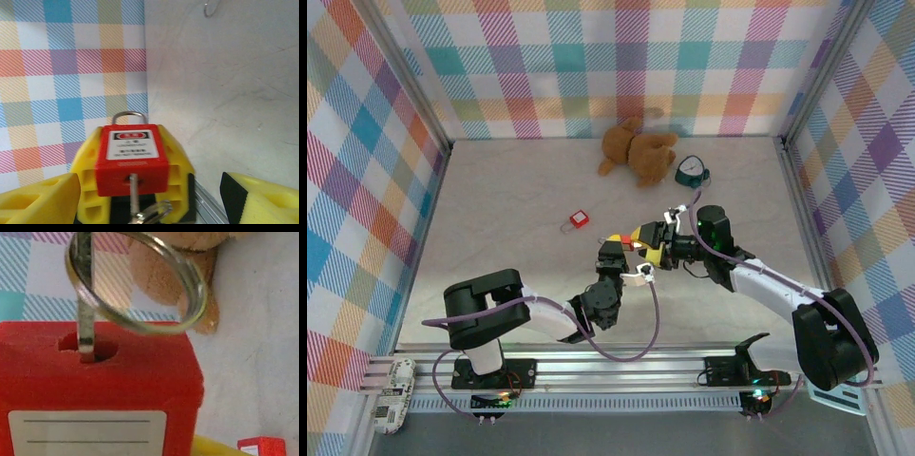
the lock at x=88, y=418 depth (cm): 6.1
pixel x=259, y=364–the lock at x=88, y=418 distance (cm): 31.7
direct distance pixel x=291, y=431–pixel x=264, y=294 (cm): 12.9
pixel x=28, y=335 depth (from camera) (cm): 6.9
camera range to pixel x=200, y=358 (cm): 49.5
closer to viewer pixel x=240, y=405 vs pixel x=297, y=384: pixel x=297, y=384
